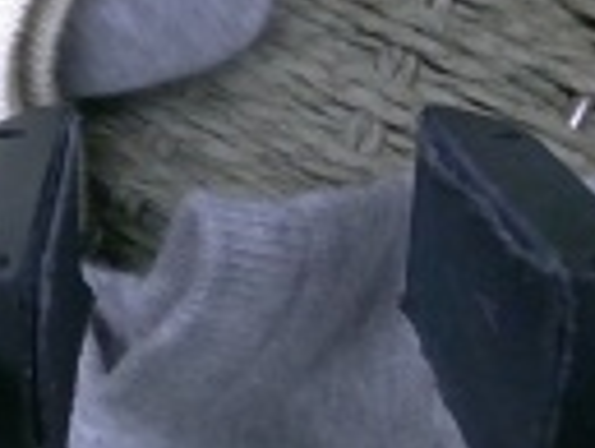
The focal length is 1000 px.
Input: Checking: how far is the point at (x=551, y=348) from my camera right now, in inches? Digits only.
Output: 3.0
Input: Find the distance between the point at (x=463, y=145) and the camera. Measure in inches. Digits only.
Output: 3.7
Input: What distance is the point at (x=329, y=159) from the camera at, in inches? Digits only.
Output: 5.7
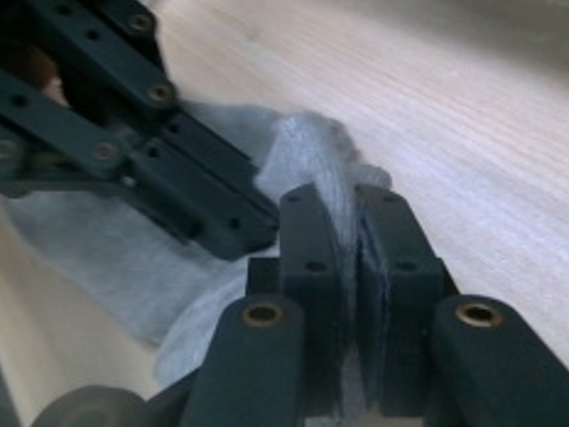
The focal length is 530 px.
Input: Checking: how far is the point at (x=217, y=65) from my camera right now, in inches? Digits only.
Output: 7.9
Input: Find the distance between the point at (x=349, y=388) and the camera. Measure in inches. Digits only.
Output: 3.9
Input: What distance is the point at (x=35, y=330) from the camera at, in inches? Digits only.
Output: 7.5
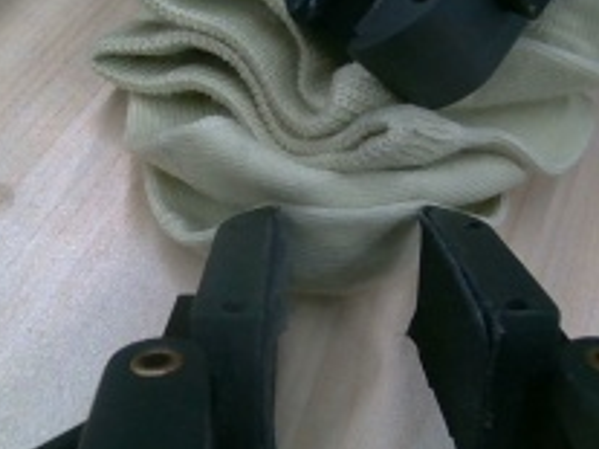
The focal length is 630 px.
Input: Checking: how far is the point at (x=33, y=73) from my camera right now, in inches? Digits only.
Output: 4.8
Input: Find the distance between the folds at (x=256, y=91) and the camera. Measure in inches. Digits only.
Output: 3.7
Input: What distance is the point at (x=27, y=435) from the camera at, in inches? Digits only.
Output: 3.7
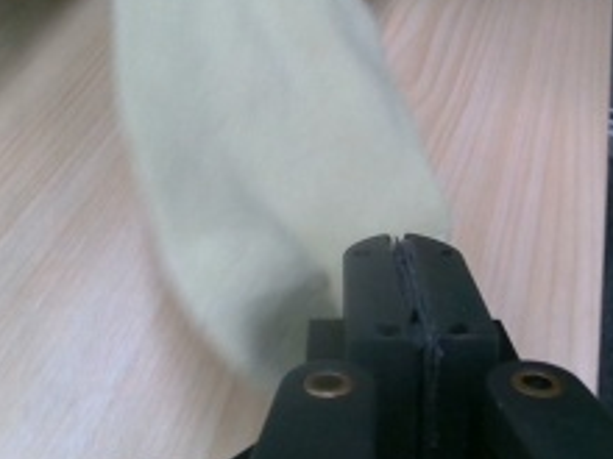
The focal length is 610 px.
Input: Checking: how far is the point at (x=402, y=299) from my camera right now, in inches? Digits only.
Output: 3.4
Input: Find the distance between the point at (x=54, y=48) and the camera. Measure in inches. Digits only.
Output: 7.0
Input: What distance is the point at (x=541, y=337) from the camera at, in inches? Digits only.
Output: 6.0
